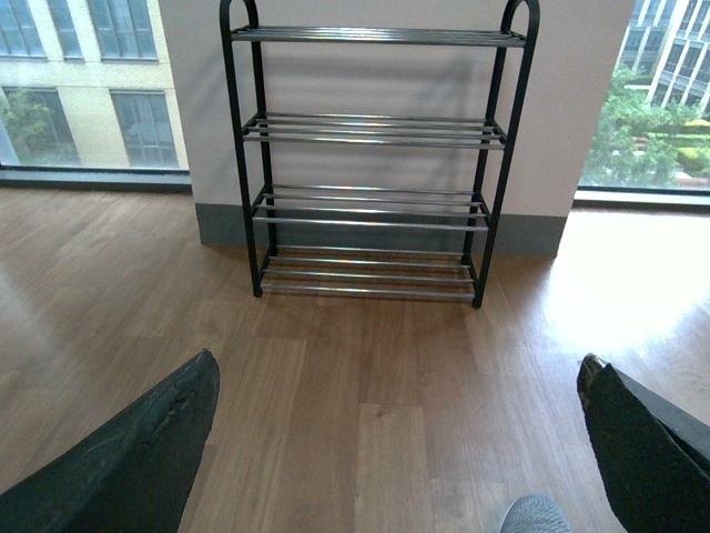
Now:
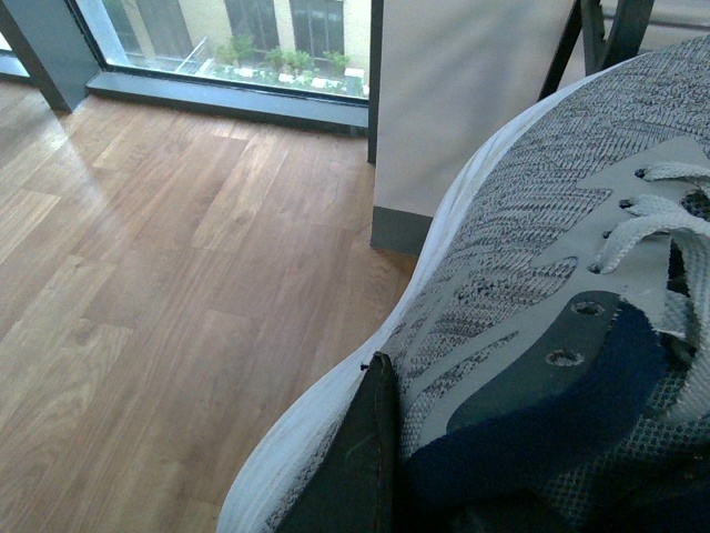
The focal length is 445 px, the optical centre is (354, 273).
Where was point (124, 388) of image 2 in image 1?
out of view
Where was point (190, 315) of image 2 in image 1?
hidden
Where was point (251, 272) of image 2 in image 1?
hidden
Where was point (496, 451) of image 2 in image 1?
on the gripper
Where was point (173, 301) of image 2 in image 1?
hidden
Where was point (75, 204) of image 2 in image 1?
out of view
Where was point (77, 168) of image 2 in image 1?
out of view
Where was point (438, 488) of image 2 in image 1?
on the gripper
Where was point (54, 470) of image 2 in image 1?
out of view
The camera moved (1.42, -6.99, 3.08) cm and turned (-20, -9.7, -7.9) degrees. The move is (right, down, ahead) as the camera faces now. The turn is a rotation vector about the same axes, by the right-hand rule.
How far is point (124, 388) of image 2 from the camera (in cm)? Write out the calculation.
In image 1: out of view, so can't triangulate
Depth ~ 80.5 cm
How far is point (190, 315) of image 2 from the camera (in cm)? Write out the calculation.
In image 1: hidden, so can't triangulate
Depth ~ 90.4 cm
